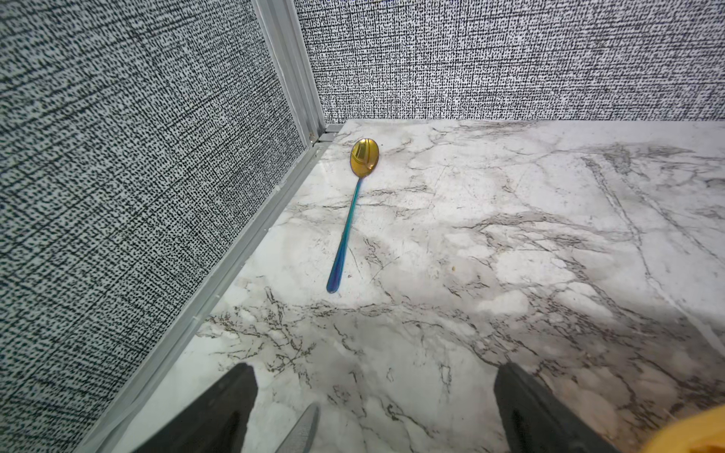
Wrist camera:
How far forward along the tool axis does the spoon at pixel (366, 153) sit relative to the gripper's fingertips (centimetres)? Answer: 26.8
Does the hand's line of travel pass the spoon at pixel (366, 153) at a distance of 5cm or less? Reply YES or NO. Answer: YES
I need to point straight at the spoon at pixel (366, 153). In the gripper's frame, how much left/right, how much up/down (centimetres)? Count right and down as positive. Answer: (-0.2, -2.4)
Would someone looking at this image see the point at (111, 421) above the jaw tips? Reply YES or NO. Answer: NO
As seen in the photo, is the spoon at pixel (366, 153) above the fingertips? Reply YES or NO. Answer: YES
